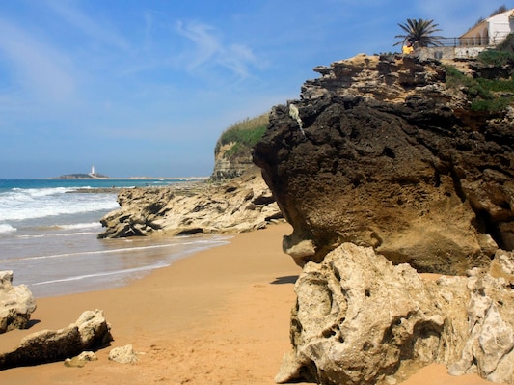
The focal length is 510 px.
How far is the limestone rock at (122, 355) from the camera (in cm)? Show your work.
Edges: (108, 356), (137, 356)
Real size: about 31.6 cm
Size in the image = 137 - 108 = 29 px
Distance from the camera = focal length * real size / size in the image = 510 * 31.6 / 29 = 555.7 cm
